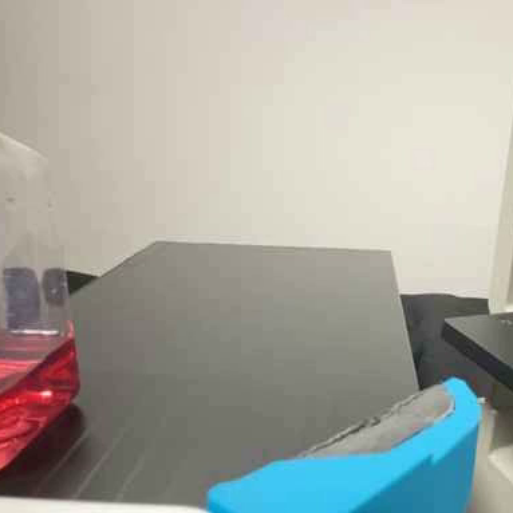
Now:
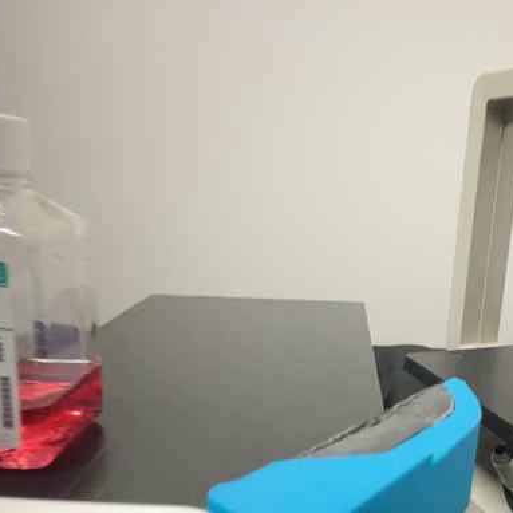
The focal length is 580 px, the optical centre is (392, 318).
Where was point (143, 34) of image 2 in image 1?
out of view
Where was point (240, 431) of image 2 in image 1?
[247, 417]
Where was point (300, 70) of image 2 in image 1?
out of view
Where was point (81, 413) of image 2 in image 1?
[51, 396]
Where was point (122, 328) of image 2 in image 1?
[123, 283]
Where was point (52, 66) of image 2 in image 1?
out of view
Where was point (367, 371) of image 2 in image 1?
[399, 337]
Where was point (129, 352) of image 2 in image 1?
[126, 312]
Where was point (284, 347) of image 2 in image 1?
[303, 307]
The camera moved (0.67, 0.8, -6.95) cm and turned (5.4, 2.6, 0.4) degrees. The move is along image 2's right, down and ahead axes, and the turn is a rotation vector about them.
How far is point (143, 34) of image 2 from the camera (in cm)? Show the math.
In image 1: out of view, so can't triangulate
Depth ≈ 83.5 cm
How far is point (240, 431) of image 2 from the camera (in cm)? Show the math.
In image 1: (247, 417)
Lens distortion: small
Without the rotation = (247, 417) rotated by (-5.4, -2.6, -0.4) degrees = (216, 477)
Parallax in y = 477 - 431 = 46 px
Pixels from centre = 477 - 318 = 159 px
Depth = (focal length * move down - pixels from centre * move ahead) / parallax = (580 * 0.8 - 159 * (-6.95)) / 46 = (464 - (-1105.05)) / 46 = 1569.05 / 46 = 34.1 cm
